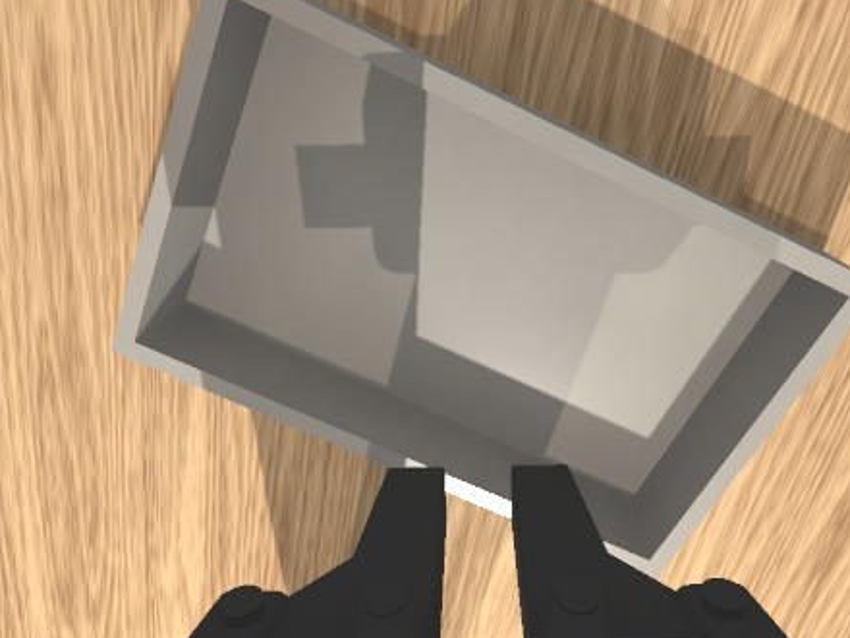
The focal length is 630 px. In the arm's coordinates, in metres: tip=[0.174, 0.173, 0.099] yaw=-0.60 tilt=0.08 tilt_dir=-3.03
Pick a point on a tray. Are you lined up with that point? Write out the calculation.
Tray: at (462, 275)
Going straight down, the gripper lands at: (494, 261)
Gap right in the image ≈ -0.011 m
Gap up in the image ≈ -0.005 m
Image right, in the arm's axes = (cos(yaw), sin(yaw)) = (cos(-0.60), sin(-0.60)) = (0.825, -0.565)
Image up, in the arm's axes = (-sin(yaw), cos(yaw)) = (0.565, 0.825)
Move = gap right × image right + gap up × image up = -0.011 × (0.825, -0.565) + (-0.005) × (0.565, 0.825) = (-0.012, 0.002) m
Goal = tip + move = (0.174, 0.173) + (-0.012, 0.002) = (0.162, 0.175) m
Distance to move = √((-0.012)² + 0.002²) = 0.012 m
Lined up (within 0.02 m)? 0.012 < 0.02, so yes
